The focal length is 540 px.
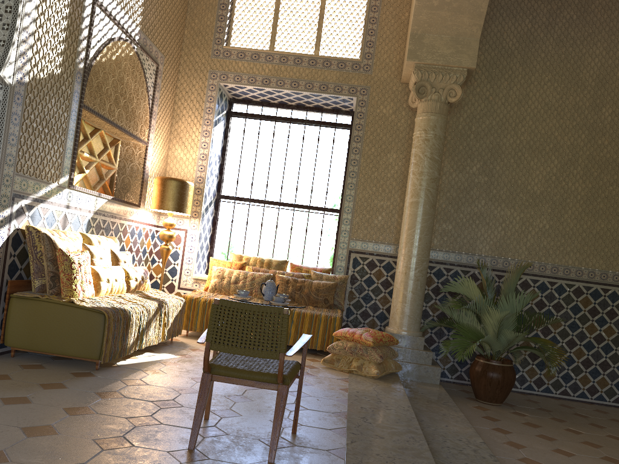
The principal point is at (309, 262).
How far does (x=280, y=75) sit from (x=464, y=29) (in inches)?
142

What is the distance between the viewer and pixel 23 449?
12.5 ft

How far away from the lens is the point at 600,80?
33.6ft

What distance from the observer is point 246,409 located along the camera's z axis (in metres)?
5.49

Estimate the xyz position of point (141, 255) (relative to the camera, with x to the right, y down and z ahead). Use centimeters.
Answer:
(-322, -13, 1024)

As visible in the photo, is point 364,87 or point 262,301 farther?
point 364,87

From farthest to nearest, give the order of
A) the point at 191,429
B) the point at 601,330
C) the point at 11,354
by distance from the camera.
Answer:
the point at 601,330 > the point at 11,354 > the point at 191,429

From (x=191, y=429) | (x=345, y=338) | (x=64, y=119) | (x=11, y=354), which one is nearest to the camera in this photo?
(x=191, y=429)

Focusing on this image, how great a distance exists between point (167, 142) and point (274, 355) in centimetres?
773

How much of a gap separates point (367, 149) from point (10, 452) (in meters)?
8.37

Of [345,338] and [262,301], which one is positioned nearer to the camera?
[262,301]

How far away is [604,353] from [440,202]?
4.21 metres

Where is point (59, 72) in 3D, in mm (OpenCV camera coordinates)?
(-3205, -2426, 6863)

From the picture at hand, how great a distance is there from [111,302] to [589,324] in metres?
8.58

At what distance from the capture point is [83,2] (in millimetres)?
7166

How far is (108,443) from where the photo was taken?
13.5 feet

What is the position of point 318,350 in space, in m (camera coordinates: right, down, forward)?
(0.16, 1.53, 9.29)

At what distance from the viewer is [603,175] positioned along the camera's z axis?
10216mm

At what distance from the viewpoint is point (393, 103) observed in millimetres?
10553

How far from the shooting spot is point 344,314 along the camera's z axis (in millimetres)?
10575

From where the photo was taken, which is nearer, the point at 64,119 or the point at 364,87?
the point at 64,119

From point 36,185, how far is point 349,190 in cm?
577

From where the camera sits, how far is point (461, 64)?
9369mm
